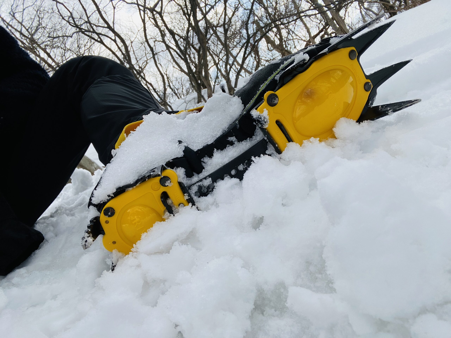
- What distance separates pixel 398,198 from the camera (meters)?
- 0.171 meters.
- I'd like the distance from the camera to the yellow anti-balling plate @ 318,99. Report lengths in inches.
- 9.7 inches.
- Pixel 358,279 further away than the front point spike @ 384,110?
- Nope.
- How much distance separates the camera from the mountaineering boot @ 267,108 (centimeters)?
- 24.6 centimeters.
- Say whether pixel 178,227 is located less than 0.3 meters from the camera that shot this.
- Yep.
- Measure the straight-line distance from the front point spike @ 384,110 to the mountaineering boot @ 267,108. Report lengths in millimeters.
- 100 millimeters.
